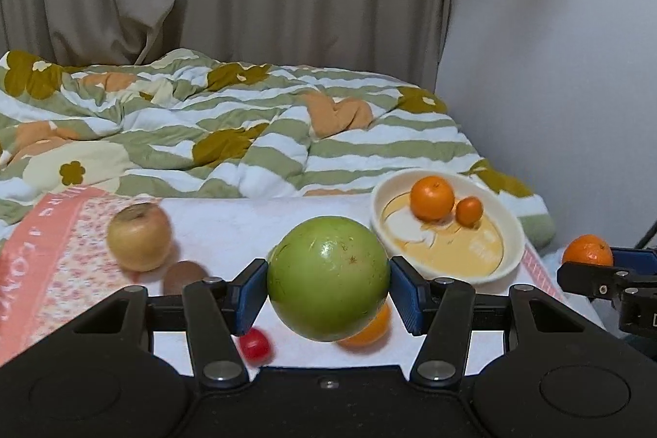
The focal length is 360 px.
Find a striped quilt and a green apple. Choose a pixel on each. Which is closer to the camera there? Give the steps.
Striped quilt: pixel (188, 124), depth ≈ 89.6 cm
Green apple: pixel (328, 271), depth ≈ 12.4 cm
Compare the depths: 12.4 < 89.6
Closer to the camera: green apple
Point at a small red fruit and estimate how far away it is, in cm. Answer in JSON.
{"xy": [255, 346], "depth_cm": 27.4}
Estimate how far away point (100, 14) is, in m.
1.089
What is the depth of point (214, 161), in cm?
82.1
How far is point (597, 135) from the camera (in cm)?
70.7
